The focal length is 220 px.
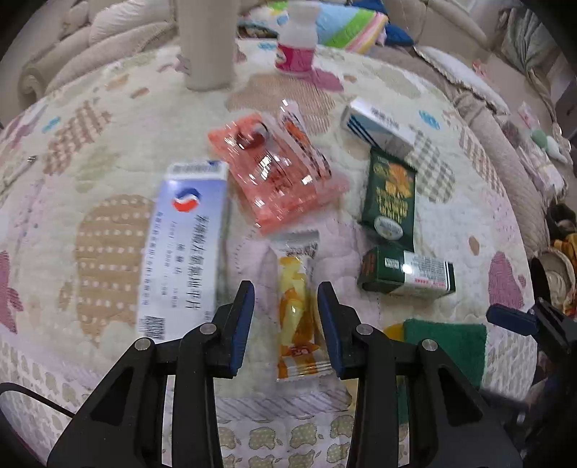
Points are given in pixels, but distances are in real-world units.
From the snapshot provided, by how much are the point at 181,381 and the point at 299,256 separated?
9.8cm

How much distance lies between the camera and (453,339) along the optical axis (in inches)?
4.11

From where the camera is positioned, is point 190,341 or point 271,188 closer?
point 190,341

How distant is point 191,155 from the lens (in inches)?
6.38

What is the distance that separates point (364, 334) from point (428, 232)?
140 millimetres

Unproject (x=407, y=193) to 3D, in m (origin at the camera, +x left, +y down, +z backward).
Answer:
(-0.101, -0.035, -0.162)

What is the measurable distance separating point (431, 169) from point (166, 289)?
0.873 ft

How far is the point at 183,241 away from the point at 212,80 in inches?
7.53

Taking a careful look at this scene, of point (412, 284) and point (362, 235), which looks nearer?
point (412, 284)

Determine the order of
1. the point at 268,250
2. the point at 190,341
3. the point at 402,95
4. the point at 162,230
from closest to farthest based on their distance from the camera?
the point at 190,341 → the point at 162,230 → the point at 268,250 → the point at 402,95

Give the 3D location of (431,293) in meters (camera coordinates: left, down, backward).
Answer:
(-0.105, 0.042, -0.132)

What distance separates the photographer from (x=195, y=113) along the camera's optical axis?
0.183 metres

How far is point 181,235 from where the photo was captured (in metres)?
0.117

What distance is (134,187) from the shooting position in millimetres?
144

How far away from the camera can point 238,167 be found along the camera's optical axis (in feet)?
0.488

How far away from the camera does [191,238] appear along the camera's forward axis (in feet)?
0.385

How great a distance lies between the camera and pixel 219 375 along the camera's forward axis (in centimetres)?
6.5

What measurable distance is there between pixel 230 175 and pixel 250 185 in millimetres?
23

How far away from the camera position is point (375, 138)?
184 mm

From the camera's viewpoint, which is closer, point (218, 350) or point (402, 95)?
point (218, 350)

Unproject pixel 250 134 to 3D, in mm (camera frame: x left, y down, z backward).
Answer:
(26, -76, -152)

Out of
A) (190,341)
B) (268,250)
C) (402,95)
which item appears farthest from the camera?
(402,95)

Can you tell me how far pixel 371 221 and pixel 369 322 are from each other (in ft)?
0.224
